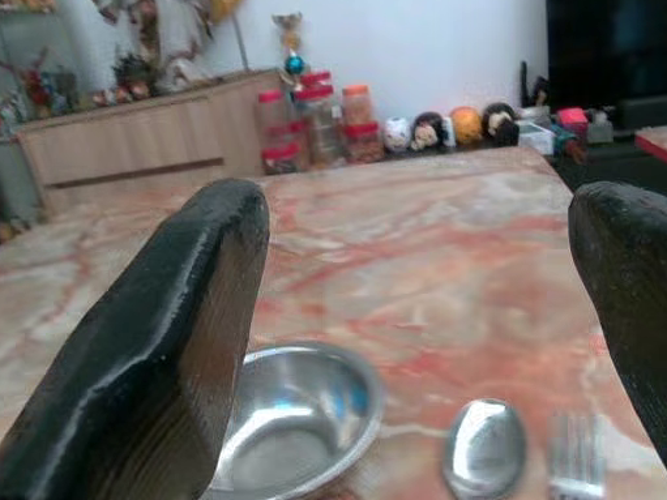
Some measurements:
Question: Where along the depth axis is point x=387, y=172, counting from the camera? Report lengths in millimetres.
Answer: 869 mm.

Question: In the actual world, point x=387, y=172 is how far from point x=537, y=175? Report lengths in millimetres.
Answer: 243 mm.

Question: What depth does the camera see point x=484, y=197 at? Report lengths in millimetres.
Answer: 671 mm.

Question: From the camera's point of view, is point x=308, y=186 or point x=304, y=398 farther away?
Answer: Point x=308, y=186.

Question: farther from camera: point x=256, y=384 than point x=537, y=175? (Y/N)
Answer: N.

